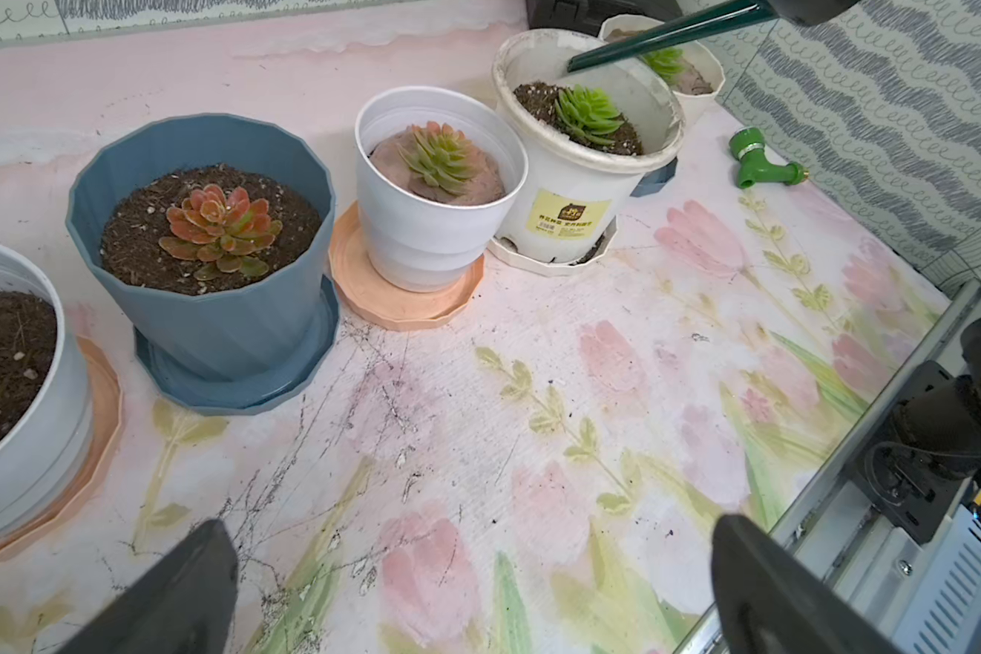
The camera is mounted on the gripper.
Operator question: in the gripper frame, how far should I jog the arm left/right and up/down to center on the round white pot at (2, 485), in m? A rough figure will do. left by 0.20; down by 0.09
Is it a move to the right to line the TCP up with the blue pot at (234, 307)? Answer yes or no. no
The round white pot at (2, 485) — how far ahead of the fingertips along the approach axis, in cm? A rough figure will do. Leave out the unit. 9
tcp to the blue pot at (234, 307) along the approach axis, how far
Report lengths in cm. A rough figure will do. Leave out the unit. 16
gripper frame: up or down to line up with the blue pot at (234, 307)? down
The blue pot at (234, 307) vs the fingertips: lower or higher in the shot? higher
